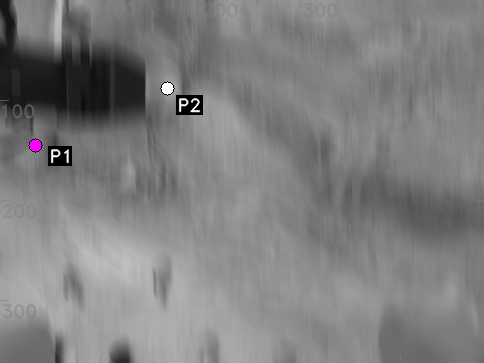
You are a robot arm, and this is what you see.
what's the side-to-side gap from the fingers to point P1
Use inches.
8.1in to the left
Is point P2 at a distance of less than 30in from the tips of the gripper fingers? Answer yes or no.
yes
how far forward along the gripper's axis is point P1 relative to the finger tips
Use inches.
~11.9in
